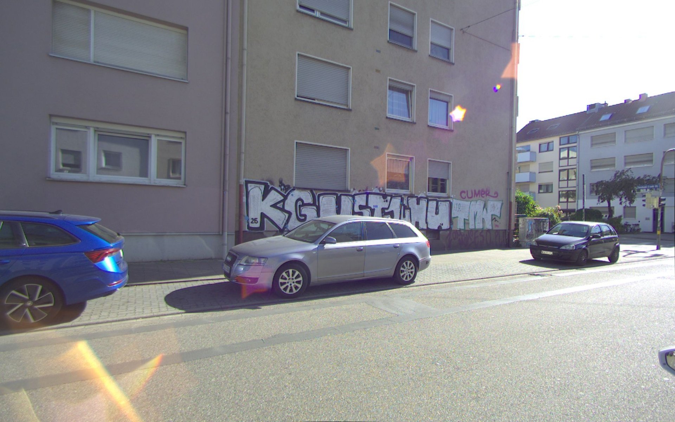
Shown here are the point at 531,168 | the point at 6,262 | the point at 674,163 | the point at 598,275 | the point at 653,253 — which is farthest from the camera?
the point at 531,168

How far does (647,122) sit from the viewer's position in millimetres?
38089

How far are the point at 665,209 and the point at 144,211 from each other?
4857 cm

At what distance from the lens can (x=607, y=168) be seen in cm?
4129

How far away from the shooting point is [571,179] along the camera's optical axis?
4490cm

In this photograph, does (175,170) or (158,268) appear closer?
(158,268)

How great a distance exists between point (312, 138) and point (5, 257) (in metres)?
8.33

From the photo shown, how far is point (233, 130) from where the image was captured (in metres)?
10.1

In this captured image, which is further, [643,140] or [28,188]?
[643,140]

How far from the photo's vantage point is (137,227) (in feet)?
29.3

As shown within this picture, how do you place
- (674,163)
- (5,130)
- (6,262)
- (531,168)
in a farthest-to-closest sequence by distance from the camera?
(531,168), (674,163), (5,130), (6,262)

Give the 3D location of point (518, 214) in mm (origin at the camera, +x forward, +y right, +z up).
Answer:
(19269, 9925, -43)

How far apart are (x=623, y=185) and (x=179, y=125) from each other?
1572 inches

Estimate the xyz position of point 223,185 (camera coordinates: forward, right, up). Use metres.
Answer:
(9.89, -3.34, 0.78)

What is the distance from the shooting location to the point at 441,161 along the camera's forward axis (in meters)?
14.7

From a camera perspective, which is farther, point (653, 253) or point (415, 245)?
point (653, 253)

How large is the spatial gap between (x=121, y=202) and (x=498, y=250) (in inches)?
527

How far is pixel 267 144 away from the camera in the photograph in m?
10.7

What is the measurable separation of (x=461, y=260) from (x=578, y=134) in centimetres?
4358

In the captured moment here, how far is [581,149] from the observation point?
1722 inches

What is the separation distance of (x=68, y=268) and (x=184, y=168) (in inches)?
201

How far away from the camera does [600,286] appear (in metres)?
7.71

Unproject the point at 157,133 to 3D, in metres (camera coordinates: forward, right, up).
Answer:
(9.30, -4.90, 2.08)
